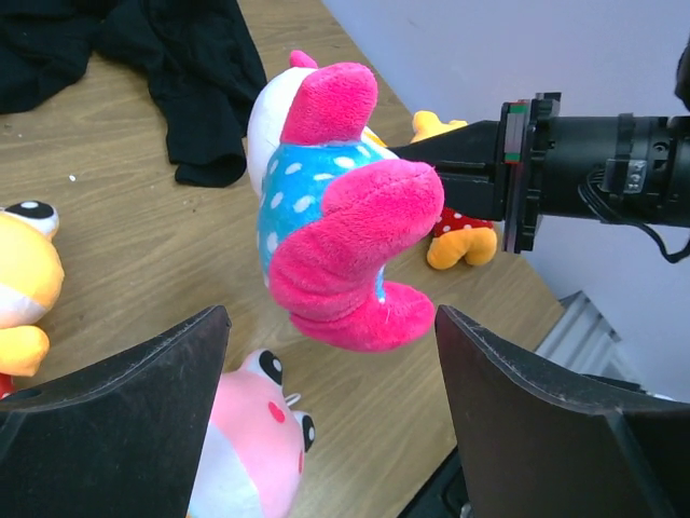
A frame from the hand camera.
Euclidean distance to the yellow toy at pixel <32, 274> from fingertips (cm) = 21.6
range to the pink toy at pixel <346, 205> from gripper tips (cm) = 4.0
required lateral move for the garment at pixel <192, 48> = left
